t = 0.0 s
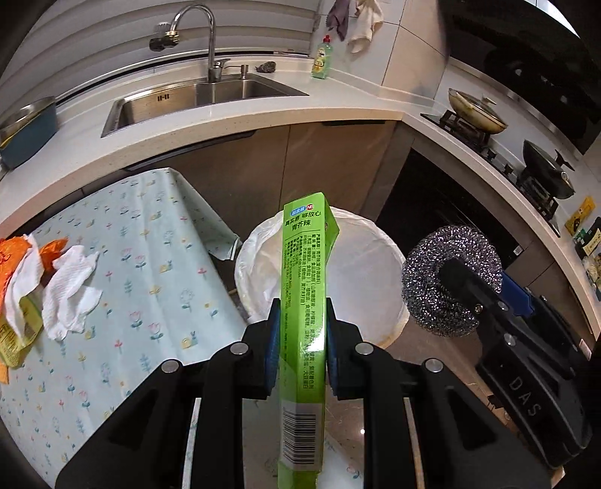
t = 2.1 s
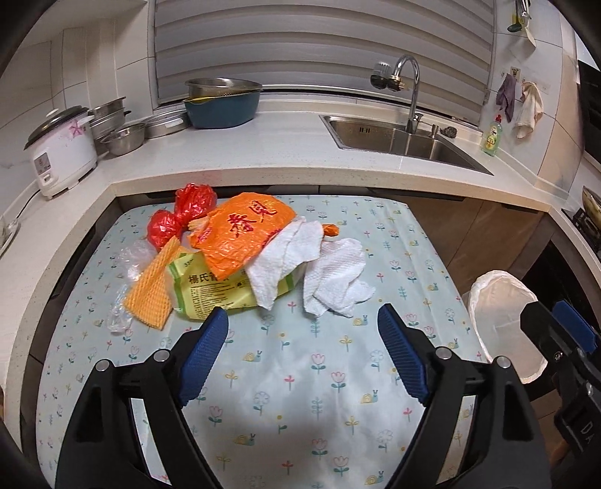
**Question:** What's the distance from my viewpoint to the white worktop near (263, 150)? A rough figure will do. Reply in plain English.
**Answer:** I'd say 501mm.

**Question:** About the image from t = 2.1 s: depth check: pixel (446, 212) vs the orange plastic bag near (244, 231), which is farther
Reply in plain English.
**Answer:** That would be pixel (446, 212).

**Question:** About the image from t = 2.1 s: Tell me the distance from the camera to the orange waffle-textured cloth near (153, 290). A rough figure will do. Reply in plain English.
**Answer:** Depth: 266mm.

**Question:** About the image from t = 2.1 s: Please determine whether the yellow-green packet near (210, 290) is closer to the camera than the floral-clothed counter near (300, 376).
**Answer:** no

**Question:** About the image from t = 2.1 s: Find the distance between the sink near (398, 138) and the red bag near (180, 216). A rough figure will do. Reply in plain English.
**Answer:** Somewhere around 886mm.

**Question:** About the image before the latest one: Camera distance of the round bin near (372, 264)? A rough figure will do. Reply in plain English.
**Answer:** It's 397mm away.

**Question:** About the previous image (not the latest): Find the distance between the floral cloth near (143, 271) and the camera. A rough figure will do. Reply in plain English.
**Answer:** Roughly 236mm.

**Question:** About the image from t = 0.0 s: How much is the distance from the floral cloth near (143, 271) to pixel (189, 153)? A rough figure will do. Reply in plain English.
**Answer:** About 291mm apart.

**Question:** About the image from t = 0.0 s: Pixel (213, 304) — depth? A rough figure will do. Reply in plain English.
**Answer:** Estimated at 230mm.

